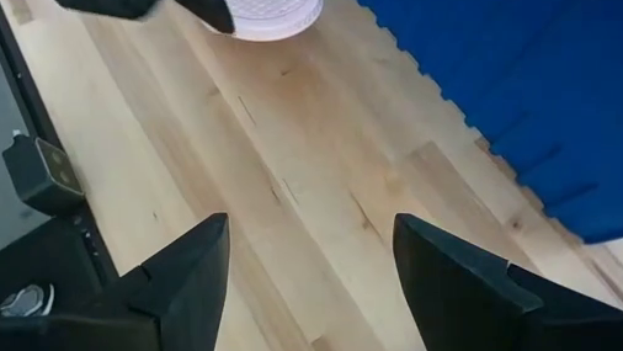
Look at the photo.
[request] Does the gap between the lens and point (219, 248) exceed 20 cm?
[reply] No.
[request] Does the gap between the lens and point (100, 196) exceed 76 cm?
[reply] No.
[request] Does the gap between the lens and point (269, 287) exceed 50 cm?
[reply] No.
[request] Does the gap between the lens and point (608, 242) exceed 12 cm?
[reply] Yes.
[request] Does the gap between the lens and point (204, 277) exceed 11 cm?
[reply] No.
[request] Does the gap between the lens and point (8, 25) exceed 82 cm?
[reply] No.
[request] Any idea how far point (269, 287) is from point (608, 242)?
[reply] Best guess: 25.1 cm.
